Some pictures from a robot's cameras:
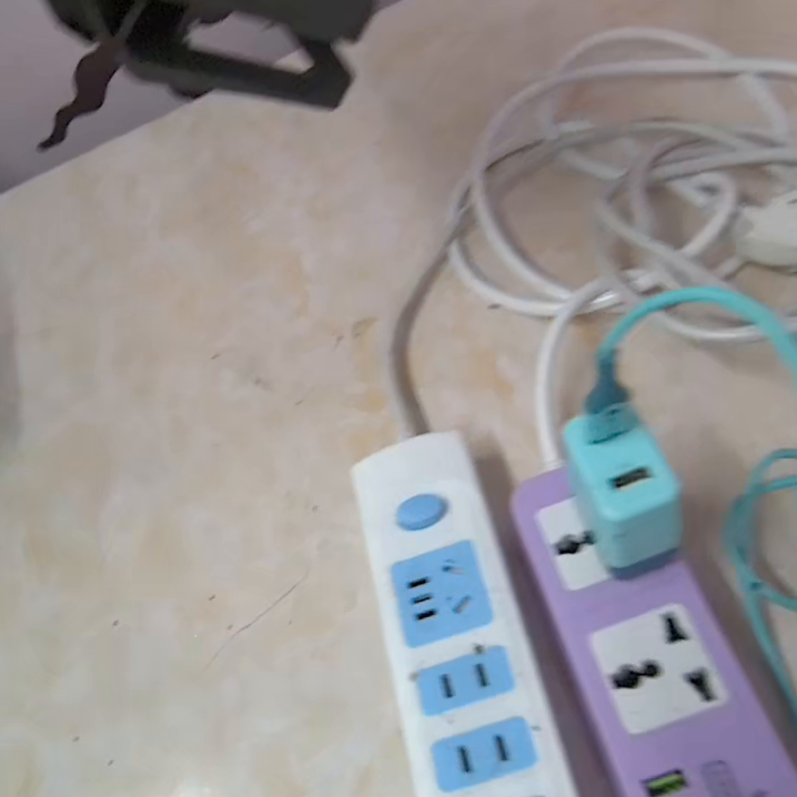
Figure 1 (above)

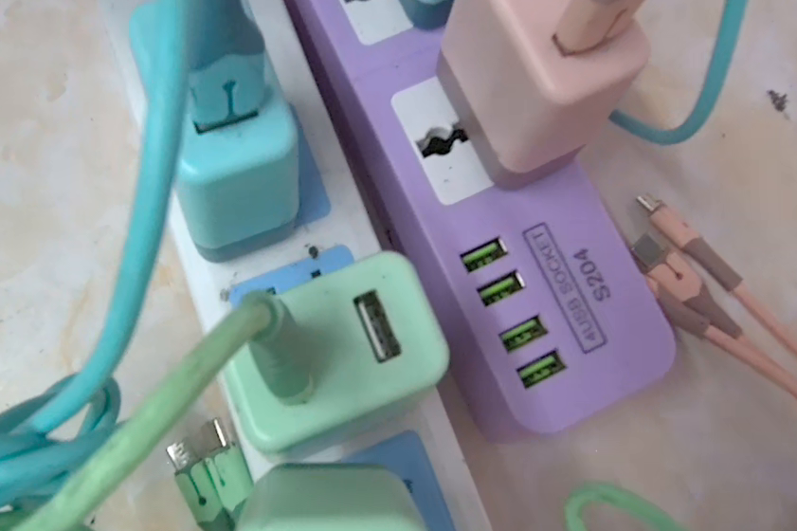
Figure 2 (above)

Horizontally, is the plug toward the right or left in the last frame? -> right
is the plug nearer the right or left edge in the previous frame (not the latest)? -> right
